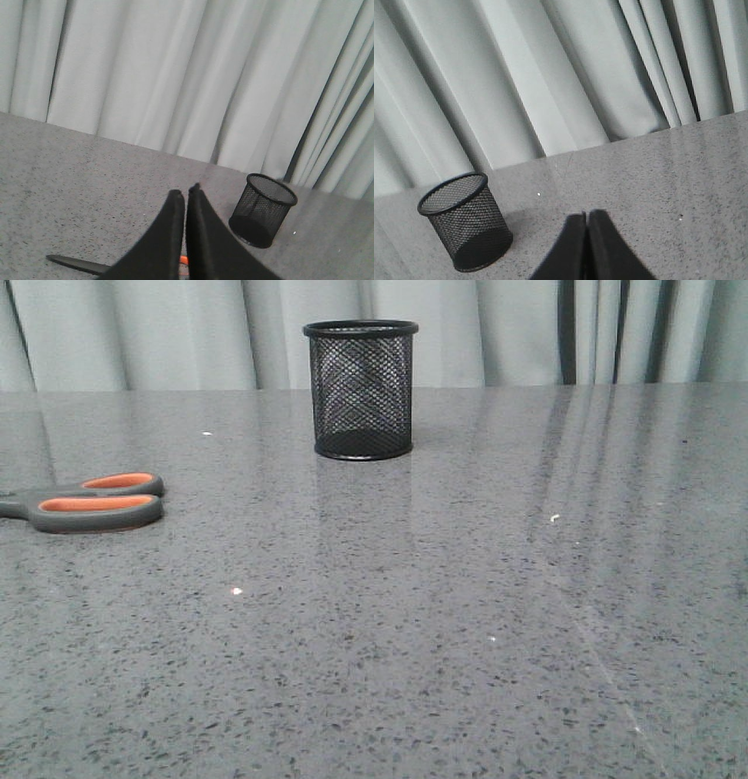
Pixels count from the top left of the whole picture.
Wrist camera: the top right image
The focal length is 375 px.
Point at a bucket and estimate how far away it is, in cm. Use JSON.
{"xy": [464, 222], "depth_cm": 44.7}
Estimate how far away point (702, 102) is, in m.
0.67
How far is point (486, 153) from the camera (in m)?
0.74
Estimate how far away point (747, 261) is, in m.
0.35
